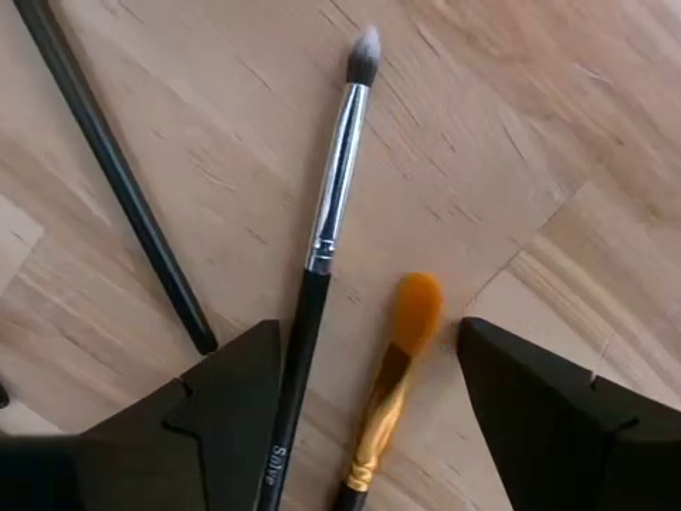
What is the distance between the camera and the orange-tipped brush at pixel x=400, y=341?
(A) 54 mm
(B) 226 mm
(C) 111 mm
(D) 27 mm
(C)
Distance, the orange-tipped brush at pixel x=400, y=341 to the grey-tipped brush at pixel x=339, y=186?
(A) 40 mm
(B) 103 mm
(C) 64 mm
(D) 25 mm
(A)
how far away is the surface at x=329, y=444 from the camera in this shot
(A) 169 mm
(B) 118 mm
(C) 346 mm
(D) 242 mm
(B)
